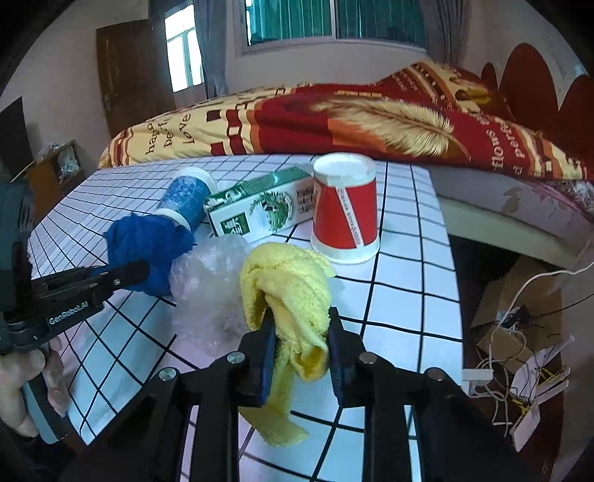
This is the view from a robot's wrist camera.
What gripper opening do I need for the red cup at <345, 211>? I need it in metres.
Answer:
Just about 0.053 metres.
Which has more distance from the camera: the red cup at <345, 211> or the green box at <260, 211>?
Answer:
The green box, I'd say.
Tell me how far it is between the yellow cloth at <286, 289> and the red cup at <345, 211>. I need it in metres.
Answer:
Roughly 0.097 metres.
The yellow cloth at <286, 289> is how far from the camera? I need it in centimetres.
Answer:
Depth: 9.9 centimetres.
